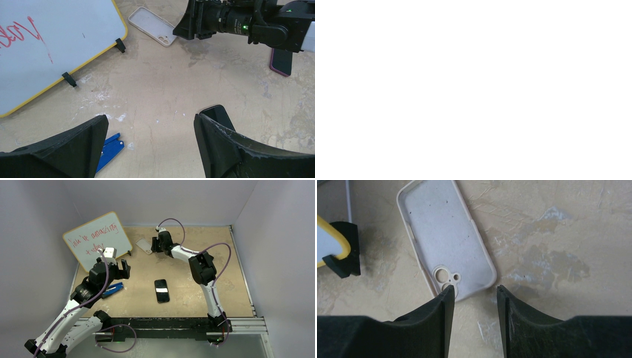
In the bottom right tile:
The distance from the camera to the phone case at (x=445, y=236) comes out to 19 centimeters.
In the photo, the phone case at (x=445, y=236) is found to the left of the gripper.
